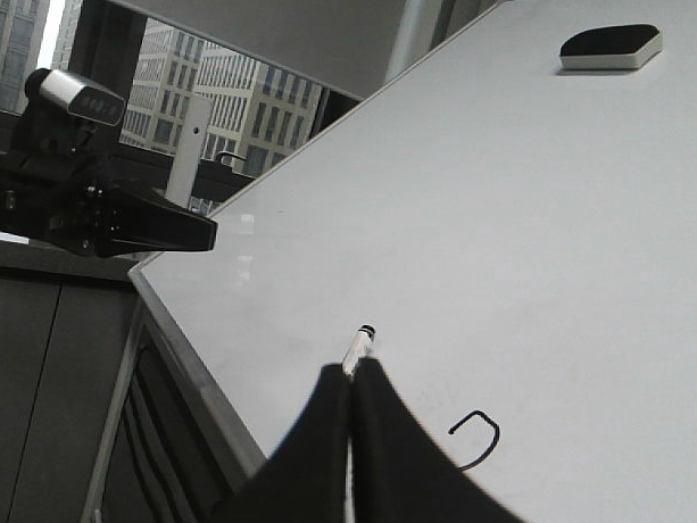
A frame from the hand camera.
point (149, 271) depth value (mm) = 865
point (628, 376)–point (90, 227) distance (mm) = 362
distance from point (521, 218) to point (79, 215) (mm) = 379
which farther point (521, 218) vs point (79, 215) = point (521, 218)
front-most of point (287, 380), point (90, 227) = point (90, 227)
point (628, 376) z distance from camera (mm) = 357
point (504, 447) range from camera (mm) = 359
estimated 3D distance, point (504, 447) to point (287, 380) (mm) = 216
